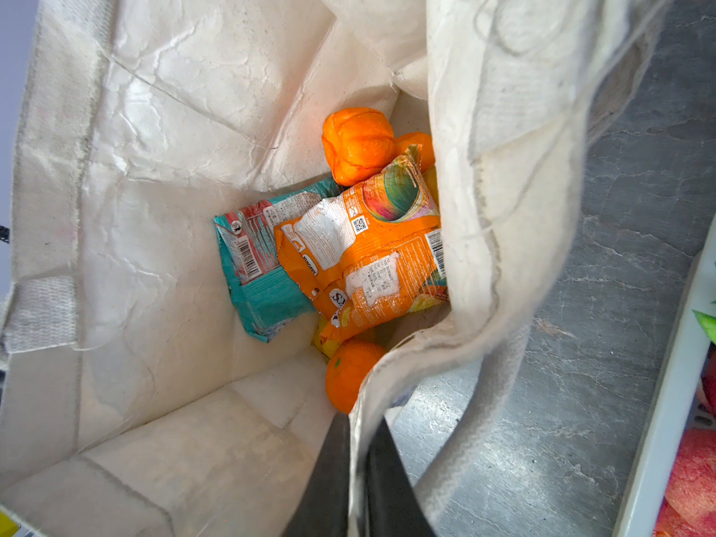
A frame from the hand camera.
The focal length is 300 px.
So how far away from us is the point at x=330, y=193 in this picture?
28.9 cm
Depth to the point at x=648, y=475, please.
18.4 cm
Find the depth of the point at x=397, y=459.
7.3 cm
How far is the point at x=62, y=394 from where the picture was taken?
17.5 cm
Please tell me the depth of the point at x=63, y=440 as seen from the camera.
17.8 cm
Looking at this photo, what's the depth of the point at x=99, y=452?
19.3 cm
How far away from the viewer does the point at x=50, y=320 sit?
16.6 cm
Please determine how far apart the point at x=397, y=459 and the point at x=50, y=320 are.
20.3 cm
